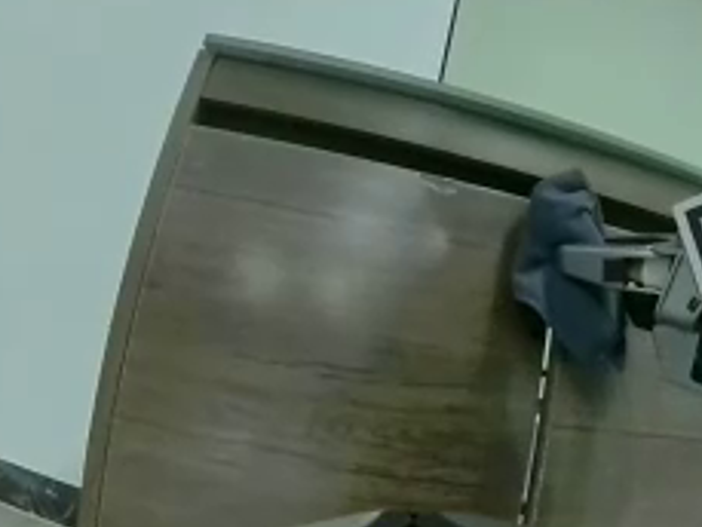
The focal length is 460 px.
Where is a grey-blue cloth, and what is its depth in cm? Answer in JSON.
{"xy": [583, 314], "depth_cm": 37.6}
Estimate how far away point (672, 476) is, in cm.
40.1
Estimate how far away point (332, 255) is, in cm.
38.8
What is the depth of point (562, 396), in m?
0.399
